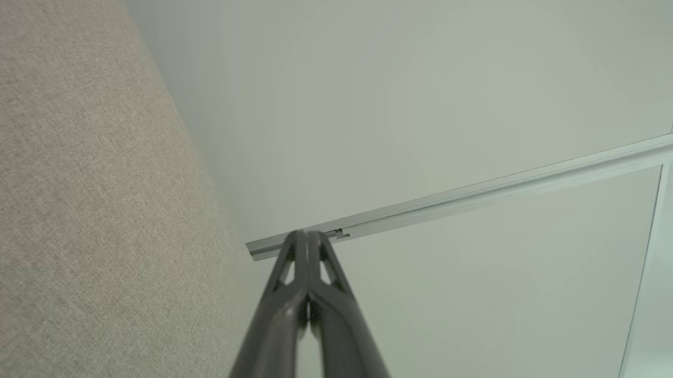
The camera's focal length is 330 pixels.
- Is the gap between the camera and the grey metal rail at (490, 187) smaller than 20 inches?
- no
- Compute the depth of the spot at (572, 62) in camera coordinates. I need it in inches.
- 25.7 inches
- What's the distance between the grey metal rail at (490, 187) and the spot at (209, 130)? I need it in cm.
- 63.7 centimeters
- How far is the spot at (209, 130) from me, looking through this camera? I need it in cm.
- 69.1 centimeters
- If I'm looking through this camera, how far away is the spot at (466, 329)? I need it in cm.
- 98.7 centimeters
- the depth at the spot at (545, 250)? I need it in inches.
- 34.1 inches
